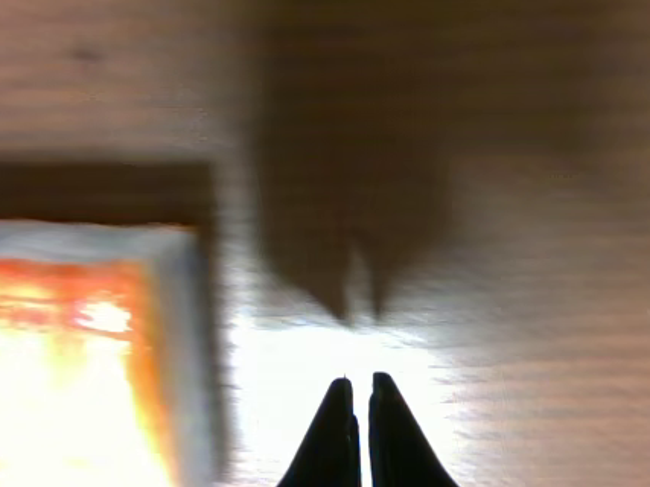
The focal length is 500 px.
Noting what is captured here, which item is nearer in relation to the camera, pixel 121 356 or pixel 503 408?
pixel 121 356

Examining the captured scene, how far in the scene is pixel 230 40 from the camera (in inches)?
3.74

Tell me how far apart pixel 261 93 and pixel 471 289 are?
0.061 meters

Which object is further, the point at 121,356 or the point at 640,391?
the point at 640,391

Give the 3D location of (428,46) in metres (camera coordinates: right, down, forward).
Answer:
(0.020, -0.038, 0.093)

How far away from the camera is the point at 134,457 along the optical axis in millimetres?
95

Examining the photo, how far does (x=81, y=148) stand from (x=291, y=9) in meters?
0.051

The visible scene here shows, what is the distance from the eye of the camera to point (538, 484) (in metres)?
0.123

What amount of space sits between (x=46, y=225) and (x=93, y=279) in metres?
0.030

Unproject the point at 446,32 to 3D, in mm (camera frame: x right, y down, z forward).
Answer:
(23, -40, 92)

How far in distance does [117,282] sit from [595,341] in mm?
101

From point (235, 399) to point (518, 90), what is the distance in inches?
3.69

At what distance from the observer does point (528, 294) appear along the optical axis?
4.20 inches

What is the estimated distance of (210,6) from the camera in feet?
0.306

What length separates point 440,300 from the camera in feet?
0.357

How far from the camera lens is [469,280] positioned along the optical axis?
0.351 feet

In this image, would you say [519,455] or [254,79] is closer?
[254,79]

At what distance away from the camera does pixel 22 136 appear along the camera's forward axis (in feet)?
0.341

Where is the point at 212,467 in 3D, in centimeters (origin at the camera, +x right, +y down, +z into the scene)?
(-2.8, 5.6, 12.5)

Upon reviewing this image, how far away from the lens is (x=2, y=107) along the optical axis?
10.2cm
